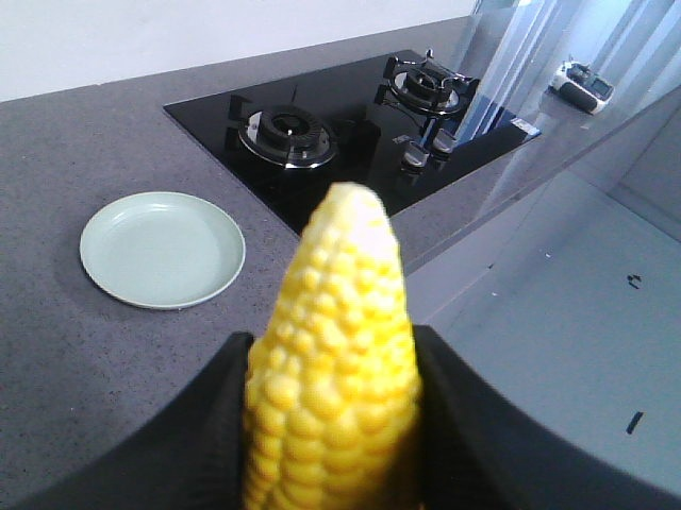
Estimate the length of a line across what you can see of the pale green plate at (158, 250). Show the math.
True size ≈ 19.6 cm
Endpoints: (79, 250), (245, 250)
Apparent size = 245 − 79 = 166 px
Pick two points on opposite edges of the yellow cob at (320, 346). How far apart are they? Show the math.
True size ≈ 3.3 cm
Endpoints: (251, 346), (414, 346)
Apparent size = 414 − 251 = 163 px
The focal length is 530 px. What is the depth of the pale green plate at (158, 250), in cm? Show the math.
Distance from the camera = focal length × true size ÷ apparent size = 530 × 19.6 ÷ 166 = 62.6 cm
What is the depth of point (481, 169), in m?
1.034
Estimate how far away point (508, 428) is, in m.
0.078
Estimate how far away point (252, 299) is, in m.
0.669
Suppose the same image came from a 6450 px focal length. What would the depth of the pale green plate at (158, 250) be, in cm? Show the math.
Distance from the camera = focal length × true size ÷ apparent size = 6450 × 19.6 ÷ 166 = 761.6 cm
